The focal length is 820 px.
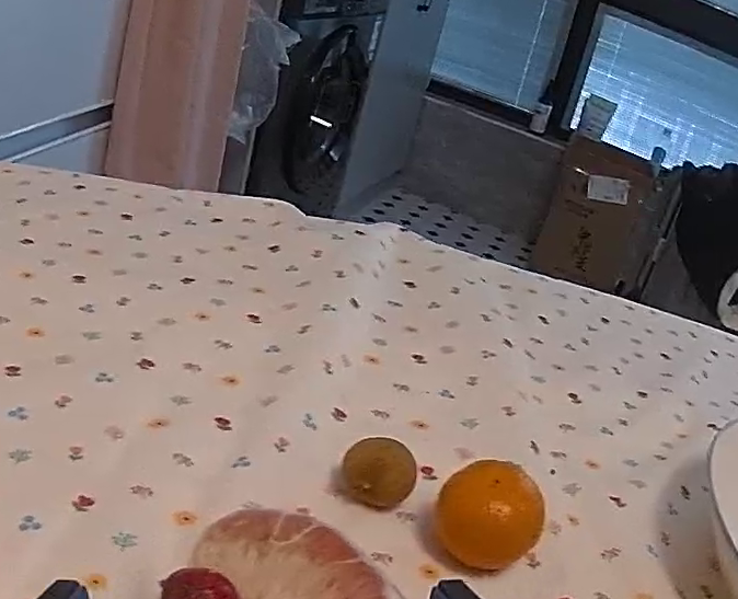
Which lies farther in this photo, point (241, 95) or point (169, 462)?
point (241, 95)

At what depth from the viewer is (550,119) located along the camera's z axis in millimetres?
2778

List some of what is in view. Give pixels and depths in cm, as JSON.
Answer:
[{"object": "orange", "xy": [491, 516], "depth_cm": 27.4}]

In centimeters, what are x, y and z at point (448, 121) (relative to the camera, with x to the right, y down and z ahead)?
(28.7, -63.2, 283.5)

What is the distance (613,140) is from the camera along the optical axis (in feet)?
9.077

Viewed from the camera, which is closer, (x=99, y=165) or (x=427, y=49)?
(x=99, y=165)

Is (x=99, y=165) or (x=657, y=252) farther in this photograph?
(x=657, y=252)

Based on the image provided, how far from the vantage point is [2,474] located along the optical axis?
25.8 centimetres

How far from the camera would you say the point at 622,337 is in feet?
1.677

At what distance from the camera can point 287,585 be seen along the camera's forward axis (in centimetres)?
23.5

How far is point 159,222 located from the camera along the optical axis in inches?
18.60

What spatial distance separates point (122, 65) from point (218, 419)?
38.08 inches

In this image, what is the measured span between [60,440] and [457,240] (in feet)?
7.943

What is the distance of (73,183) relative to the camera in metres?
0.492

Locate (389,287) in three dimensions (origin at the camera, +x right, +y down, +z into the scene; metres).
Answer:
(0.012, -0.007, 0.479)

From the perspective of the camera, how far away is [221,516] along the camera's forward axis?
269 mm

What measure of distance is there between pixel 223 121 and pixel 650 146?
1892 millimetres

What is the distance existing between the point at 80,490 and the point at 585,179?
2.384 metres
